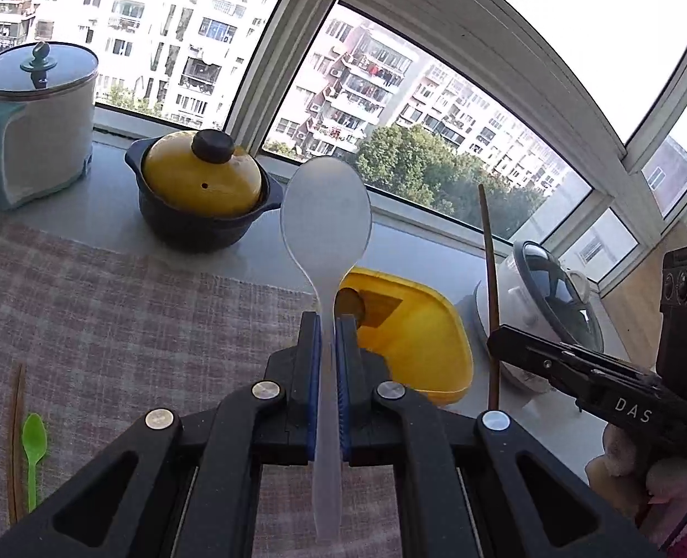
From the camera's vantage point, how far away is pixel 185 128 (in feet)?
1.545

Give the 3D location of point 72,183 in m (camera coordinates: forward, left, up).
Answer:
(0.328, 0.354, 0.113)

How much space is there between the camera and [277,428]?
2.89 inches

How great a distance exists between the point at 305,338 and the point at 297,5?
0.423 meters

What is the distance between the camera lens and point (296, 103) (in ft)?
1.587

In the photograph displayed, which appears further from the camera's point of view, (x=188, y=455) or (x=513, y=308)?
(x=513, y=308)

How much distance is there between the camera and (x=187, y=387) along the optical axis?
284 millimetres

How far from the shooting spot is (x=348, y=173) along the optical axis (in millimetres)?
129

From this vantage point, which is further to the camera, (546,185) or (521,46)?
(546,185)

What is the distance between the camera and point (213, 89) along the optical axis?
1.433 ft

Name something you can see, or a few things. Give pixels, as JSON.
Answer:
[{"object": "clear plastic spoon", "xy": [325, 214]}]

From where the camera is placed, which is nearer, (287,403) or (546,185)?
(287,403)

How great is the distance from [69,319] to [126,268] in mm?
90

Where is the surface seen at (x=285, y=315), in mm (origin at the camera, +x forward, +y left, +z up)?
(395, 67, -43)

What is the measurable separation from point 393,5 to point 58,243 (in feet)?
1.629

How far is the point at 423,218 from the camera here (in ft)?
2.297

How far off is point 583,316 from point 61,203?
2.653 ft

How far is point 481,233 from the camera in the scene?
820mm
